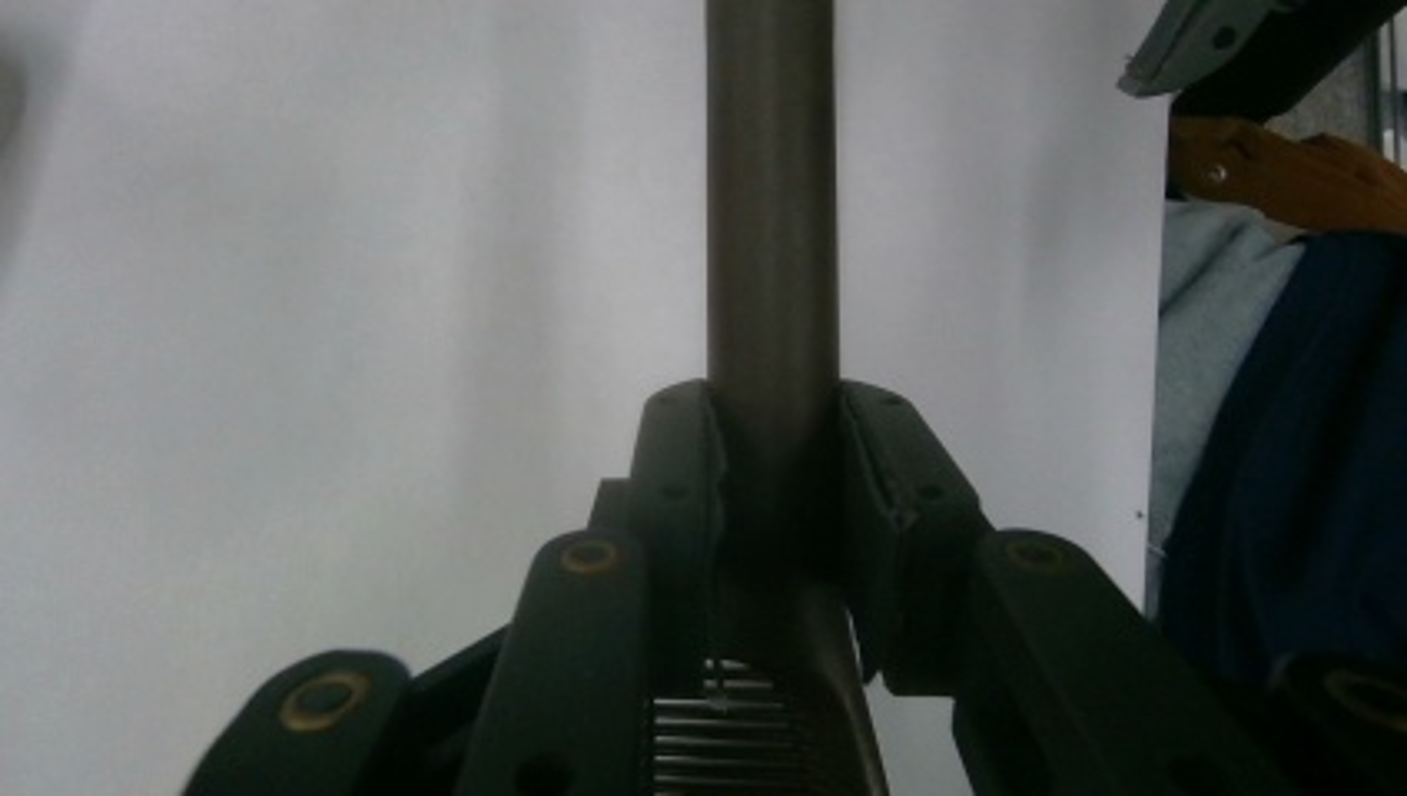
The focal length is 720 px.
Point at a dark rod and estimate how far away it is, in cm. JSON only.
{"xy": [774, 313], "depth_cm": 8.0}
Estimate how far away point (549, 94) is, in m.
0.186
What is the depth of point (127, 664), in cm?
15.3
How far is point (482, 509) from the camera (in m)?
0.166
